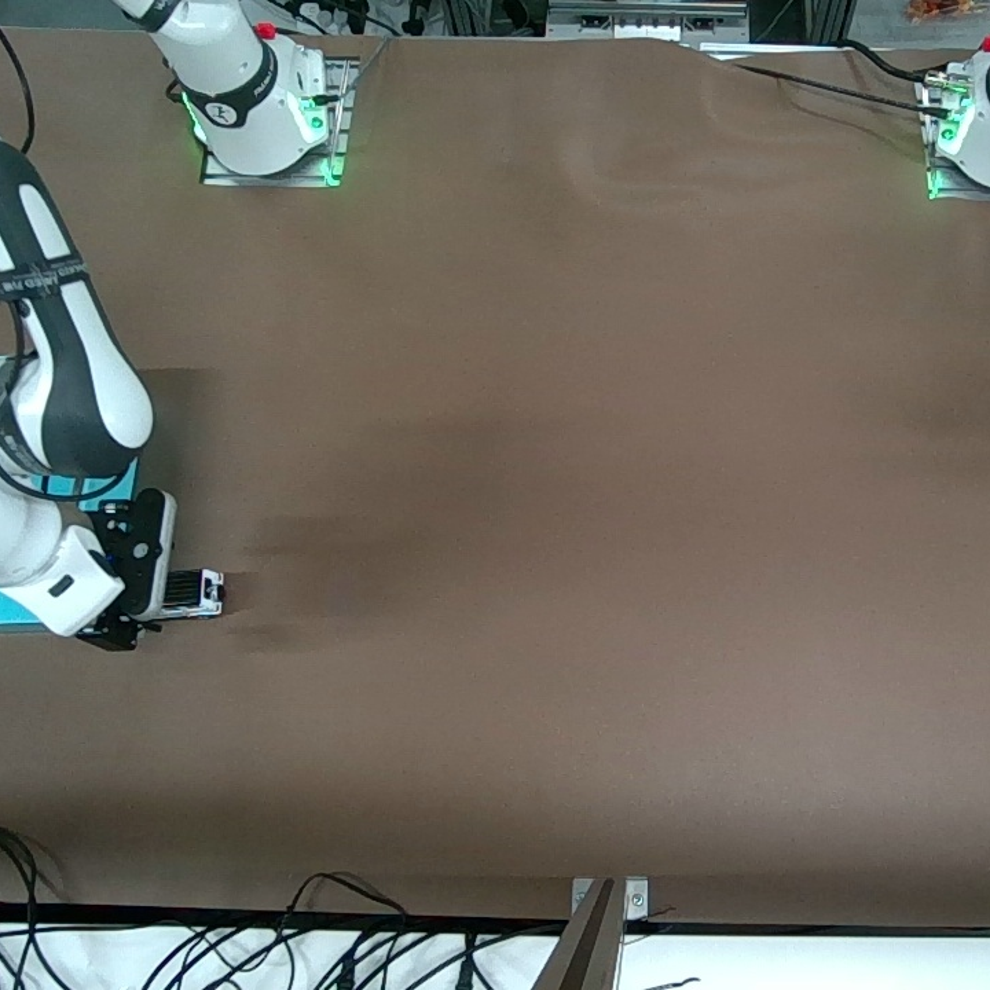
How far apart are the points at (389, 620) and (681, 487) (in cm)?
38.4
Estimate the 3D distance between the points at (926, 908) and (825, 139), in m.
0.985
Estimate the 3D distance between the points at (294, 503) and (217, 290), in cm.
33.1
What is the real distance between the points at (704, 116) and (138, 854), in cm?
115.2
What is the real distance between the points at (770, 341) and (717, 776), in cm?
54.9
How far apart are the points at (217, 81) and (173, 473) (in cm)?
48.9
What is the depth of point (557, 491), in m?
1.106
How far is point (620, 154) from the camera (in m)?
1.251
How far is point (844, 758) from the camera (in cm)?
100.3
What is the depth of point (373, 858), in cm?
97.1
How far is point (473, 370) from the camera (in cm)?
115.9
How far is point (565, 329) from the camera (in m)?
1.178
